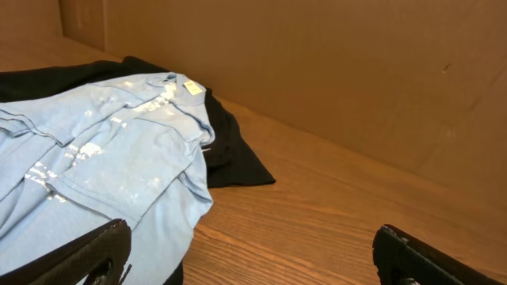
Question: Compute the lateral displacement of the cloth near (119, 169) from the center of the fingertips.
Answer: left 15.0cm

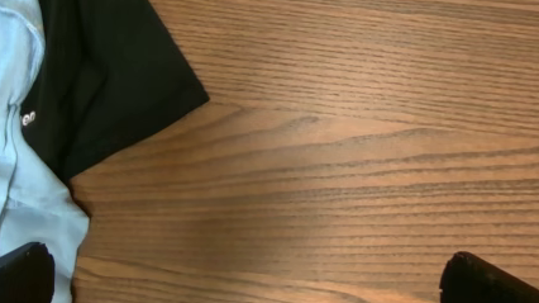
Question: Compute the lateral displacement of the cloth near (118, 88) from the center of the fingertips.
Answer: left 9.6cm

